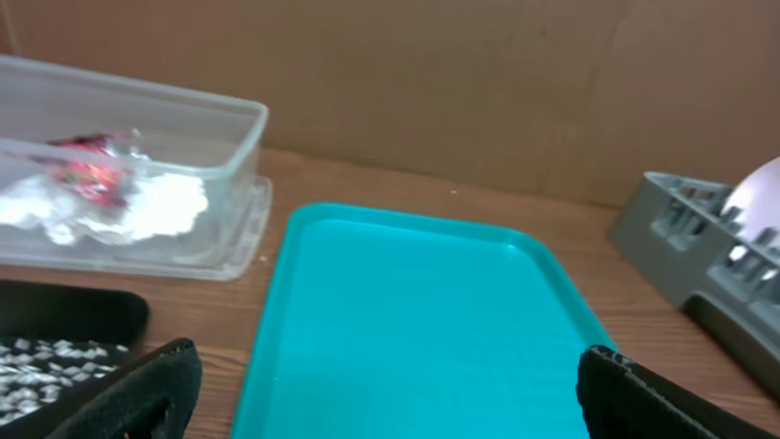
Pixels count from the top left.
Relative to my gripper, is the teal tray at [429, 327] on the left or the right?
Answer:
Right
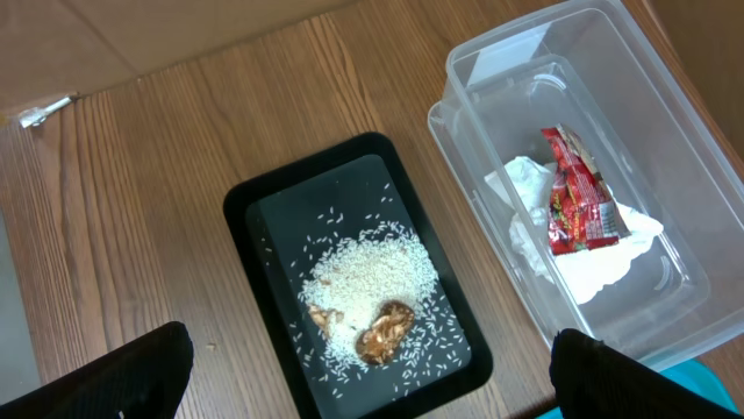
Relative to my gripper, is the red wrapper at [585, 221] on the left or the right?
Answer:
Right
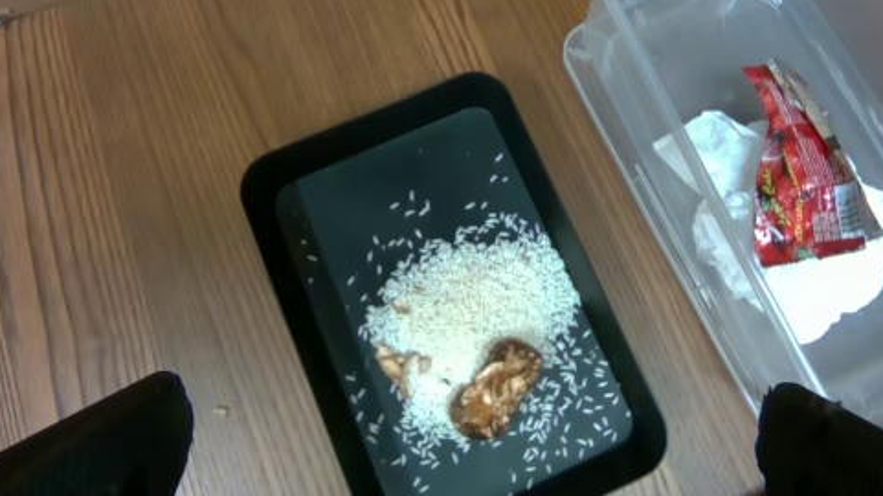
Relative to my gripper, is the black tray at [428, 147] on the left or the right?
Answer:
Left
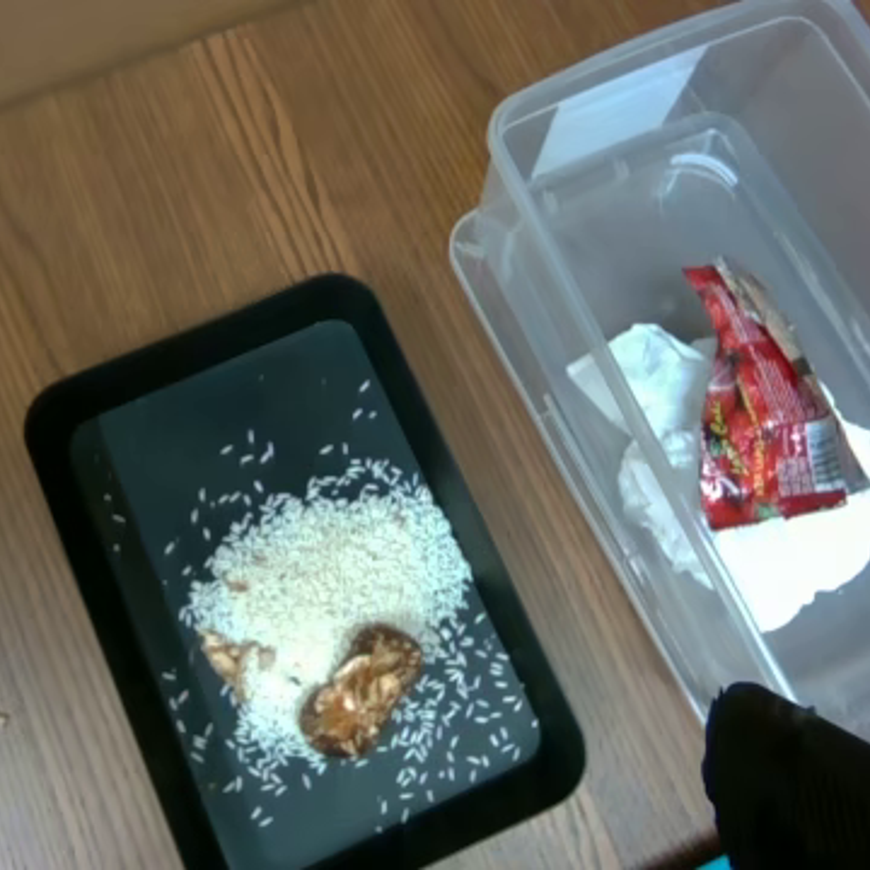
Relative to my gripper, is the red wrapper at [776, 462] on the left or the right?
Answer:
Right
